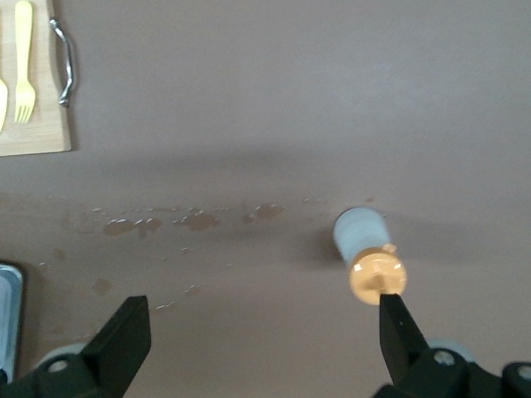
Prompt: Guess how far the sauce bottle at (x=360, y=235) is from the lens. Report lengths in centimeters. A rough figure will do. Digits only.
Response: 43

Prompt: How far left/right must the TCP travel to sit in line with the sauce bottle at (x=360, y=235), in centimeters? A rough figure will do.
Response: 9 right

